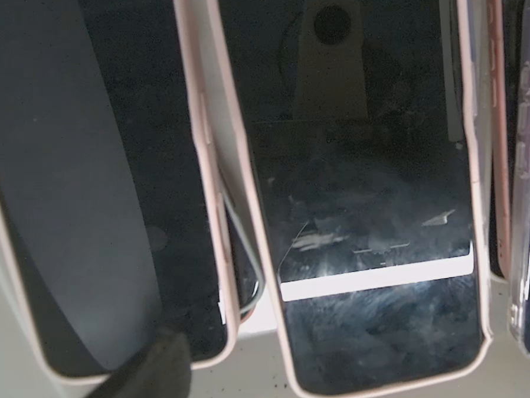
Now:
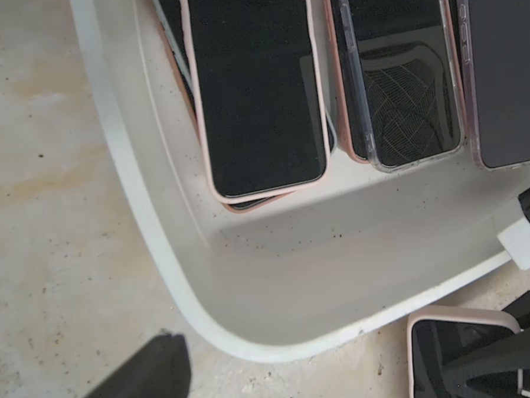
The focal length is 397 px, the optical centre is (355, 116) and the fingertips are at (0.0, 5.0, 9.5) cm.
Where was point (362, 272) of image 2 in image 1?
out of view
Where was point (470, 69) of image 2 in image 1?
[527, 190]
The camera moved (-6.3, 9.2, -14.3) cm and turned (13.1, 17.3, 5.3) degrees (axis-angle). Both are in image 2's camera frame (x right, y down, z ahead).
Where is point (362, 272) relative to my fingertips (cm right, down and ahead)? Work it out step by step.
Match in image 1: out of view, so can't triangulate
Estimated depth ≈ 25.5 cm
Right of the camera ≈ 0.5 cm
Down from the camera ≈ 9.4 cm
From the fingertips = (right, down, depth) − fingertips = (0.5, 9.4, 25.5) − (0.0, 5.0, 9.5) = (0.5, 4.4, 16.0) cm
Between the fingers? no
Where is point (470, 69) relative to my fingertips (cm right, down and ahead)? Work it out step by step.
Match in image 1: (527, 190)
Lens distortion: small
Without the rotation = (527, 190) rotated by (-13.1, -17.3, -5.3) degrees = (414, 269)
Disparity in y = 269 − 69 = 200 px
Pixels from centre = 269 − 116 = 153 px
Depth = (focal length × move down − pixels from centre × move ahead) ÷ disparity = (397 × 9.2 − 153 × (-14.3)) ÷ 200 = (3652.4 − (-2187.9)) ÷ 200 = 5840.3 ÷ 200 = 29.2 cm
Right of the camera ≈ 8.5 cm
Down from the camera ≈ -3.2 cm
From the fingertips = (right, down, depth) − fingertips = (8.5, -3.2, 29.2) − (0.0, 5.0, 9.5) = (8.5, -8.2, 19.7) cm
Between the fingers? no
